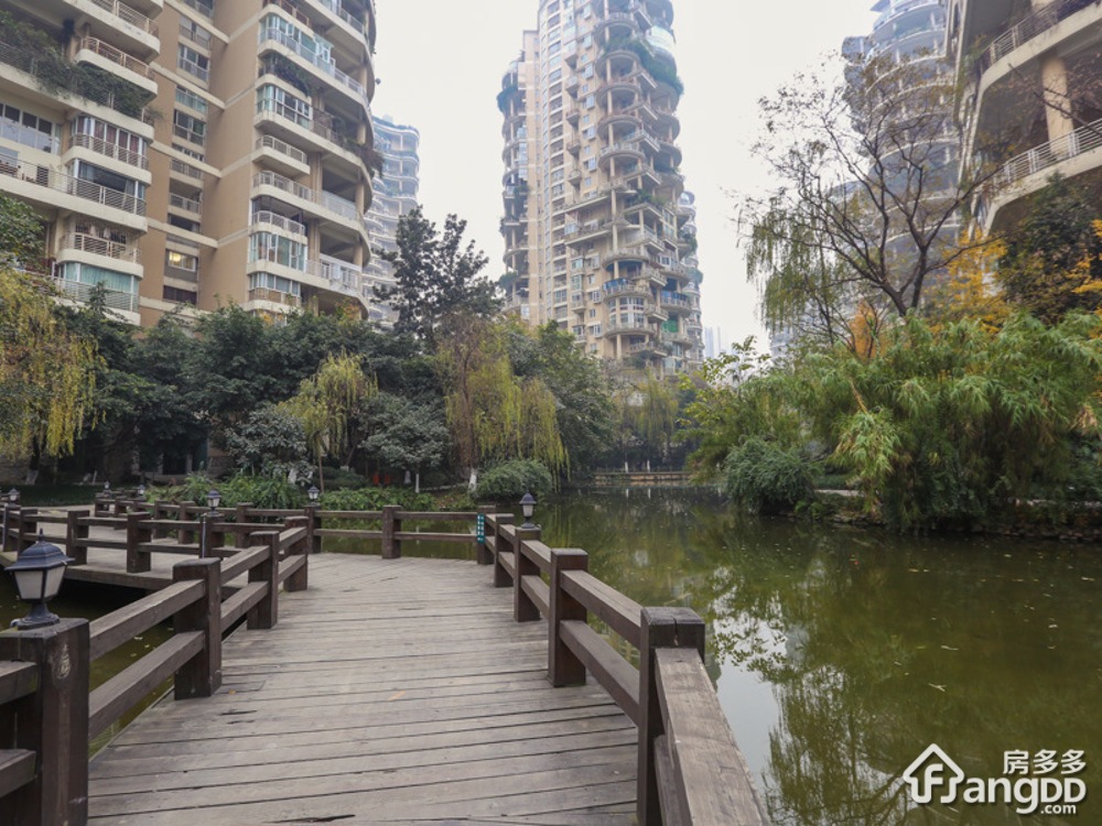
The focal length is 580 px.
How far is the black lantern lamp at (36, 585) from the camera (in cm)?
188.0
